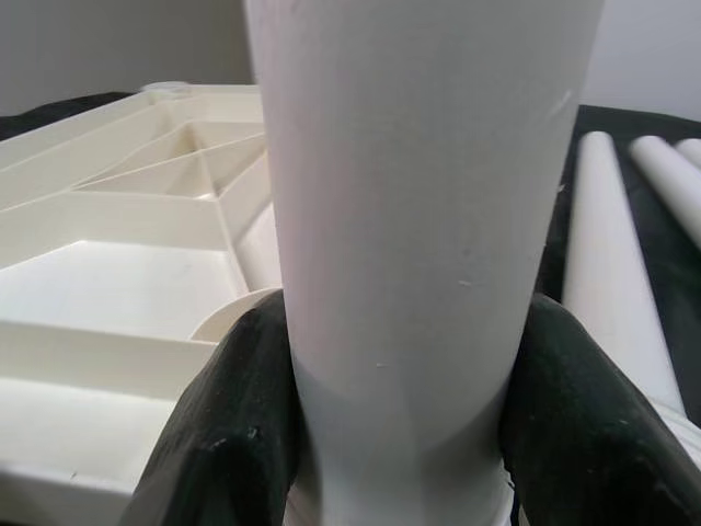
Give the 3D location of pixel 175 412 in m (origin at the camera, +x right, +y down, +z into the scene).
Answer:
(-0.024, 0.022, 0.062)

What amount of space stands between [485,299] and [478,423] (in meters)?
0.02

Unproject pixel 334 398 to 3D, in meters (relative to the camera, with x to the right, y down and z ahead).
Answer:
(-0.002, 0.020, 0.063)

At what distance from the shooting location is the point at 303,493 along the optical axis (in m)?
0.07

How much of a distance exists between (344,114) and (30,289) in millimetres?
236

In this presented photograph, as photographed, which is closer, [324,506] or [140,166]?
[324,506]

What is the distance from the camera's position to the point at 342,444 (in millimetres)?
66

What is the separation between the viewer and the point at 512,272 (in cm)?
5.6

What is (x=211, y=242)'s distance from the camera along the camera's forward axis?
249 millimetres

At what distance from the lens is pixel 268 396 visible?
0.06 metres

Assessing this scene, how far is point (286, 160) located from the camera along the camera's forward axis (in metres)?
0.06

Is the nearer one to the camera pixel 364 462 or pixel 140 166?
pixel 364 462

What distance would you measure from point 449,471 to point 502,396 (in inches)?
0.55

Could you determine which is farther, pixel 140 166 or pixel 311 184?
pixel 140 166

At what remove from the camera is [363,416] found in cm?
6.2

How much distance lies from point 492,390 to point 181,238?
223 mm

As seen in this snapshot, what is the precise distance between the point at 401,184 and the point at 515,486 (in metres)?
0.05

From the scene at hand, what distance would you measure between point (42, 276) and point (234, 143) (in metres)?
0.17

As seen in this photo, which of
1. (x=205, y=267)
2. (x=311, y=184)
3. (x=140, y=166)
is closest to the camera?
(x=311, y=184)

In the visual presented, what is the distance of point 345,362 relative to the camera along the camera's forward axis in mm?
59

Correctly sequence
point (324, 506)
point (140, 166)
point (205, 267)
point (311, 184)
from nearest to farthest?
point (311, 184)
point (324, 506)
point (205, 267)
point (140, 166)

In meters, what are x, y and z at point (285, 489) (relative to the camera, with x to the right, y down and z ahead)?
(-0.009, 0.034, 0.064)

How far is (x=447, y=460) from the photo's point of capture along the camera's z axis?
66 mm
